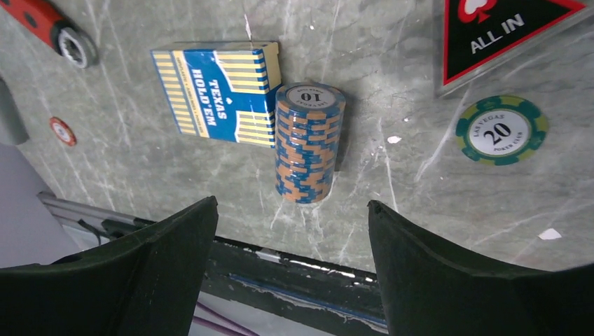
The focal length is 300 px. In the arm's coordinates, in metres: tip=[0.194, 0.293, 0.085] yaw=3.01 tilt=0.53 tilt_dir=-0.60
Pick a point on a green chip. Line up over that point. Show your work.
Green chip: at (501, 127)
Spot straight below the gripper: (327, 159)
Offset right in the image ≈ 0.082 m
Offset up in the image ≈ 0.027 m
Image right, in the arm's axes = (cos(yaw), sin(yaw)) = (cos(3.01), sin(3.01)) = (-0.991, 0.131)
Image up, in the arm's axes = (-sin(yaw), cos(yaw)) = (-0.131, -0.991)
Move = offset right · image right + offset up · image up = 0.082 · (-0.991, 0.131) + 0.027 · (-0.131, -0.991) = (-0.085, -0.016) m
Goal = tip + move = (0.194, 0.293) + (-0.085, -0.016) = (0.109, 0.277) m
Distance to move = √((-0.085)² + (-0.016)²) = 0.086 m
Already lined up (within 0.02 m)? 0.086 ≥ 0.02, so no
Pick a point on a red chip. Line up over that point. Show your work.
Red chip: at (60, 129)
Spot straight below the gripper: (327, 159)
Offset right in the image ≈ -0.364 m
Offset up in the image ≈ -0.080 m (measured in the arm's xy plane; from this camera angle, the point appears above the landing spot)
Image right, in the arm's axes = (cos(yaw), sin(yaw)) = (cos(3.01), sin(3.01)) = (-0.991, 0.131)
Image up, in the arm's axes = (-sin(yaw), cos(yaw)) = (-0.131, -0.991)
Move = offset right · image right + offset up · image up = -0.364 · (-0.991, 0.131) + (-0.080) · (-0.131, -0.991) = (0.371, 0.032) m
Goal = tip + move = (0.194, 0.293) + (0.371, 0.032) = (0.565, 0.325) m
Distance to move = √(0.371² + 0.032²) = 0.372 m
Already lined up (within 0.02 m)? 0.372 ≥ 0.02, so no
